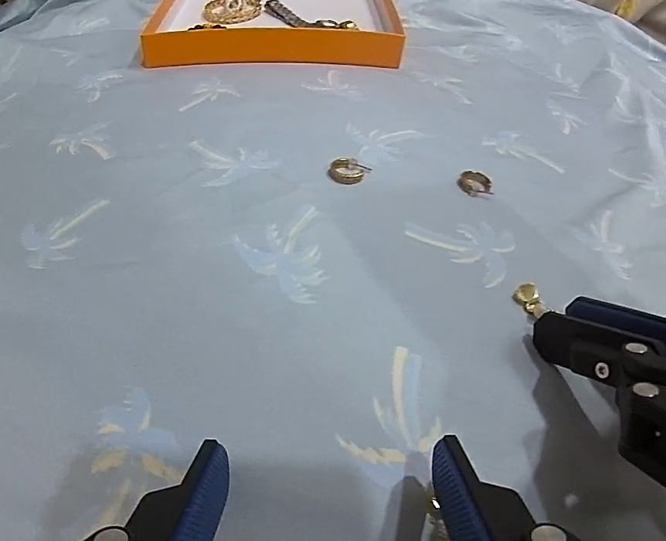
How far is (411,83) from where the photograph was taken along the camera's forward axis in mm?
335

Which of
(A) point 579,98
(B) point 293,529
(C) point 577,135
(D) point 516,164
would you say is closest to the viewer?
(B) point 293,529

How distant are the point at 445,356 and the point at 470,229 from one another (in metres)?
0.075

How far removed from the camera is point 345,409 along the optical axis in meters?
0.142

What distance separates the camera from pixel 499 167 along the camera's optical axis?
258mm

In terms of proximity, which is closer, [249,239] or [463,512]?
[463,512]

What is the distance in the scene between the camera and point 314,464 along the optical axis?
12.8 centimetres

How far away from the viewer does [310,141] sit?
0.843ft

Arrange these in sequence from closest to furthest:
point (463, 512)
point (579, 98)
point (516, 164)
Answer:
point (463, 512) < point (516, 164) < point (579, 98)

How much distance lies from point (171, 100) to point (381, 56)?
0.165 m

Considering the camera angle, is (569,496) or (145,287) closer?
(569,496)

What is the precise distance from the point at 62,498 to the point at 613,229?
27.7cm

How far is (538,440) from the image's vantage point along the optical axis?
0.454ft

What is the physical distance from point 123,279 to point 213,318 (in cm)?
4.3

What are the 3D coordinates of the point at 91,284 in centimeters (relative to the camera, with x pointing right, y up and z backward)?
(-9.5, -0.4, -17.0)

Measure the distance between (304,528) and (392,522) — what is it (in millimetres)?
25

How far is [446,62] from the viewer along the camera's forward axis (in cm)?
37.5

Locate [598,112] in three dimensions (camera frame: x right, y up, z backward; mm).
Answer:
(229, 143, -352)

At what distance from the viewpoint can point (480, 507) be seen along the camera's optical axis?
0.267ft

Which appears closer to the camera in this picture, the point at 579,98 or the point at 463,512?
the point at 463,512

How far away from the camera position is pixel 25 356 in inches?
5.64

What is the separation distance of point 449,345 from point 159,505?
0.114 m

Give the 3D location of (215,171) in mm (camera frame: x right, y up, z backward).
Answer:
(-58, 50, -229)
